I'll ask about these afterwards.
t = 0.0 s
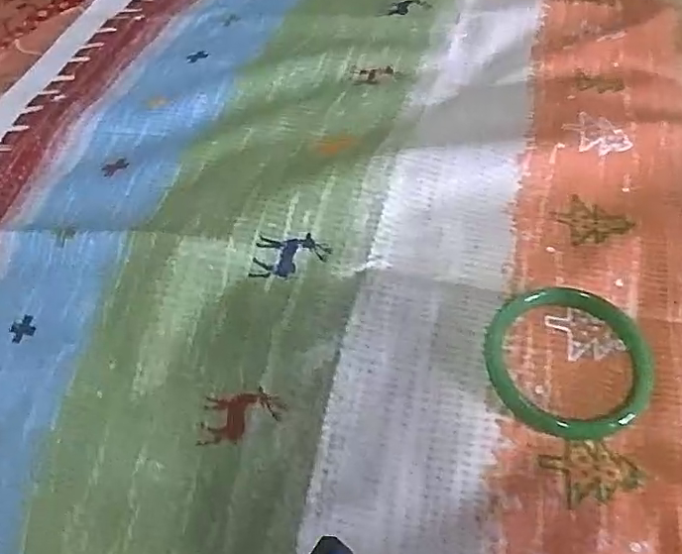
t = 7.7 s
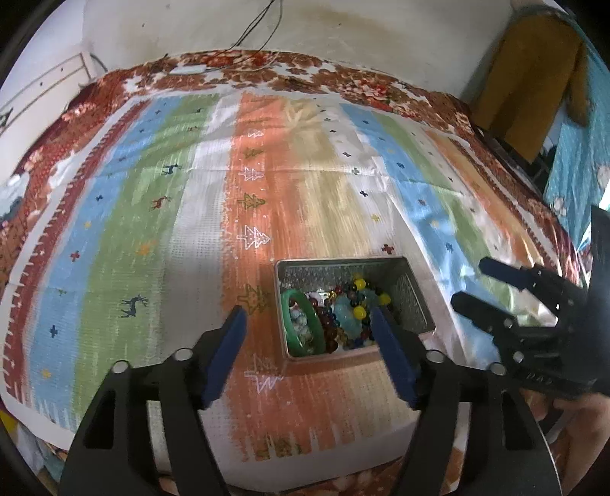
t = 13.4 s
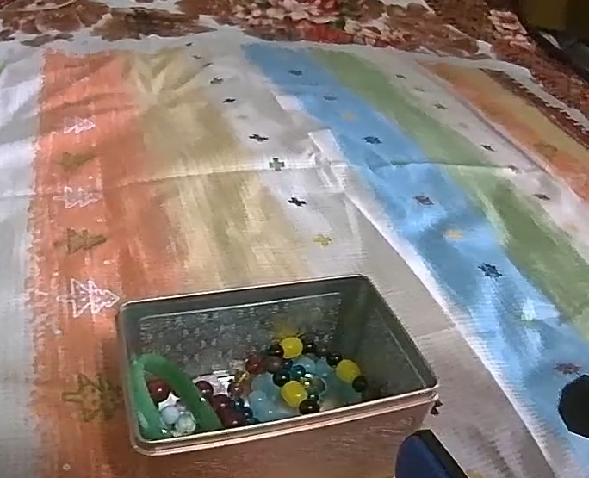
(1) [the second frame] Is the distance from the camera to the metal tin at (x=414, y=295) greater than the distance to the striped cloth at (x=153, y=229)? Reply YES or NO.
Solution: NO
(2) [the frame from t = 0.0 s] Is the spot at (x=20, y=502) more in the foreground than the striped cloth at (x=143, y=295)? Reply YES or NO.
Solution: YES
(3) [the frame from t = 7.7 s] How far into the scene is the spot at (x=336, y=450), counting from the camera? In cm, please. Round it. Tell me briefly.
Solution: The depth of the spot at (x=336, y=450) is 16 centimetres.
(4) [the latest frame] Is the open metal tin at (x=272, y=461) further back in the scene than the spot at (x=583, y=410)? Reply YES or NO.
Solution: YES
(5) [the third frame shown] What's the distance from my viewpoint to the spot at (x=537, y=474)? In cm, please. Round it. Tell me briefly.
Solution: From the lens, the spot at (x=537, y=474) is about 27 centimetres away.
